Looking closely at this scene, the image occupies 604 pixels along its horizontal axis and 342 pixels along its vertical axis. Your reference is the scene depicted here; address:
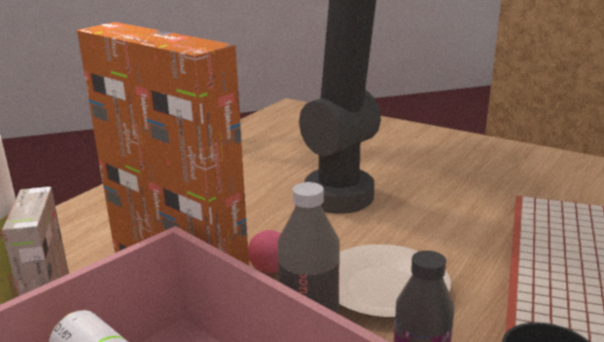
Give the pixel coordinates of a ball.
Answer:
(265,251)

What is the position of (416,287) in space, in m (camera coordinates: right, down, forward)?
(0.102, 0.104, 0.567)

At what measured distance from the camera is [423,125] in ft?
4.401

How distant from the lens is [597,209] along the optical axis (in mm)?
953

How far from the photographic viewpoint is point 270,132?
1.322 m

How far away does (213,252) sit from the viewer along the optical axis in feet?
2.166

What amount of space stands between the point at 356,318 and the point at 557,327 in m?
0.239

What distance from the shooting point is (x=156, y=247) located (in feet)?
2.258

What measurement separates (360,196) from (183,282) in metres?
0.356

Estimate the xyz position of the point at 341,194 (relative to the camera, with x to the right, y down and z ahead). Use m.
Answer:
(0.061, 0.036, 0.975)

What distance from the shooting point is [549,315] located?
0.727 meters

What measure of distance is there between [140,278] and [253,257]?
17.4 centimetres

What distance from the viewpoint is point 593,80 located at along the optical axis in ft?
6.493

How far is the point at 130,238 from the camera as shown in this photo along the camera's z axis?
815mm
